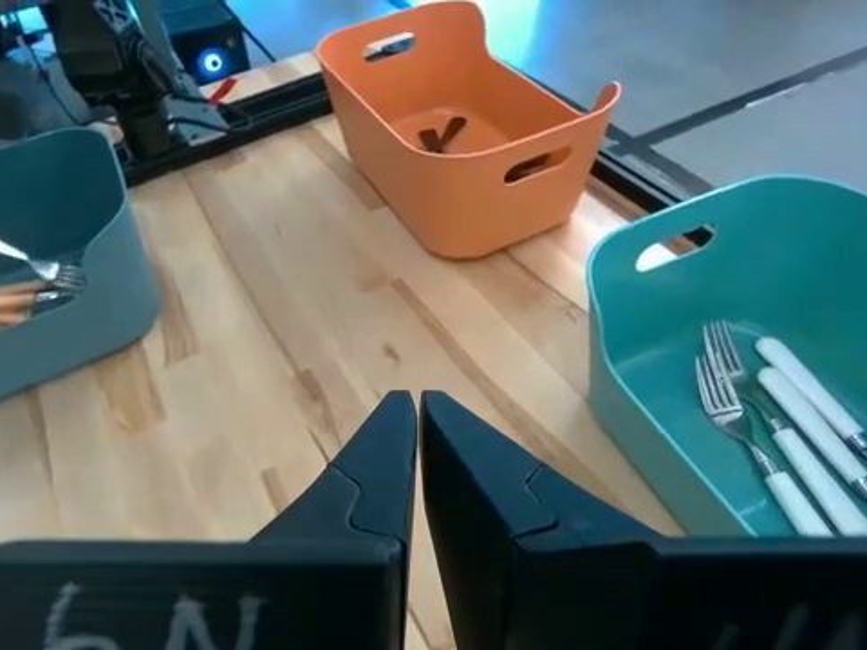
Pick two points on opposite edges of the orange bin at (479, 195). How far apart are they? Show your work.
Actual span ≈ 28.9 cm
Edges: (317, 52), (579, 198)
Span in the image = √((579 - 317)² + (198 - 52)²) = 300 px
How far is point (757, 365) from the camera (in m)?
0.404
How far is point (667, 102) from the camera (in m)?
2.233
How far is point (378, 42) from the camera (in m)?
0.616
